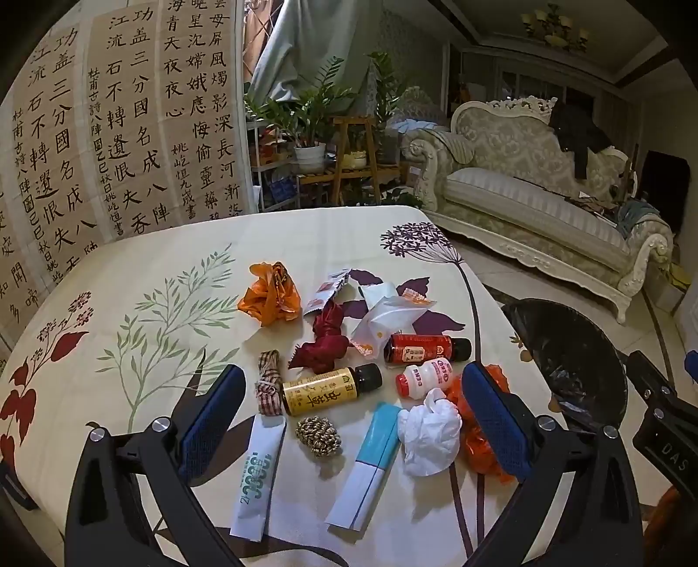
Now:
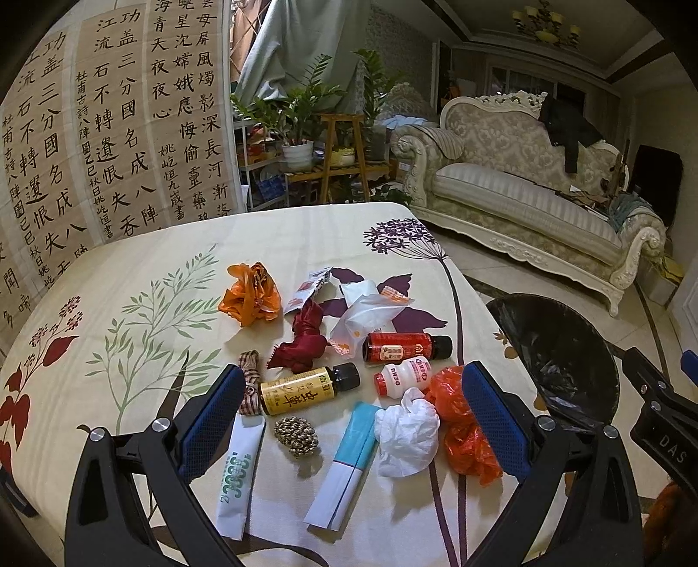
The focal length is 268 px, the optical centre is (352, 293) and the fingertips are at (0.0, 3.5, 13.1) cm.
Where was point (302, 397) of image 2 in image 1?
[325, 397]
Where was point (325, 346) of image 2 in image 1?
[346, 346]
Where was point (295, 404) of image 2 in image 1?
[317, 404]
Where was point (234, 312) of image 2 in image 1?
[254, 311]
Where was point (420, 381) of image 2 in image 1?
[442, 382]
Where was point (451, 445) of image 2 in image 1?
[472, 444]
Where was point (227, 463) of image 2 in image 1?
[247, 464]
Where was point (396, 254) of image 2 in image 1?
[413, 257]
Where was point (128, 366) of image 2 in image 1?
[141, 363]
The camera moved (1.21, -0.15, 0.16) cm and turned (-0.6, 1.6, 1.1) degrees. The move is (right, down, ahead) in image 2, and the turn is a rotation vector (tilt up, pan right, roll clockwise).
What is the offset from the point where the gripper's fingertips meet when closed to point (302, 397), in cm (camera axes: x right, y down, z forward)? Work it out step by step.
In image 1: (325, 397)
Lens distortion: too large to triangulate
Estimated depth: about 16.7 cm
Right of the camera: about -3.4 cm
Down from the camera: about 7.0 cm
From the fingertips = (right, down, depth) - fingertips = (-3.4, 7.0, 16.7) - (0.0, 3.5, 13.1) = (-3.4, 3.5, 3.6) cm
Would the fingertips close on that exact spot? no
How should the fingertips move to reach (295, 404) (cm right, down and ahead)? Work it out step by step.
In image 1: (317, 404)
Lens distortion: too large to triangulate
Estimated depth: about 16.6 cm
Right of the camera: about -3.8 cm
Down from the camera: about 7.4 cm
From the fingertips = (right, down, depth) - fingertips = (-3.8, 7.4, 16.6) - (0.0, 3.5, 13.1) = (-3.8, 3.9, 3.5) cm
Would the fingertips close on that exact spot? no
